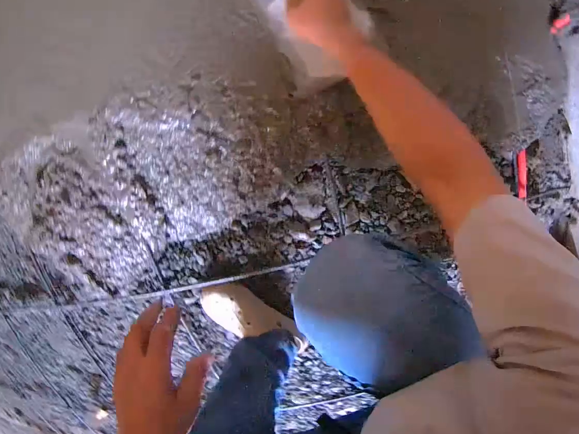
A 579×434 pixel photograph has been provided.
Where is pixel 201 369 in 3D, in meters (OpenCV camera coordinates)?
(-0.091, 0.145, 0.273)

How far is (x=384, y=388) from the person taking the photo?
0.31 metres

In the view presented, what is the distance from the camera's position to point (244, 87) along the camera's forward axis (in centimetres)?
46.0

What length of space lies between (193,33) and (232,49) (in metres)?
0.07

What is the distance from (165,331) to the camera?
0.27 m

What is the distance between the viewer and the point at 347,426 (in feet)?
1.31

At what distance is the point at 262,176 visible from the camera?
21.59 inches

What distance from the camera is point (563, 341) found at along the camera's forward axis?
118 mm

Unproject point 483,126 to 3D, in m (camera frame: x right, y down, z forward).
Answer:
(0.369, -0.175, 0.510)

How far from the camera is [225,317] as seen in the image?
651 mm

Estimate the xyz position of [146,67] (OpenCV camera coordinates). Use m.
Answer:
(-0.251, -0.237, 0.451)

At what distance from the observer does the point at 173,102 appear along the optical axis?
1.554 ft

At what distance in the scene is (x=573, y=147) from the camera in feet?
1.53
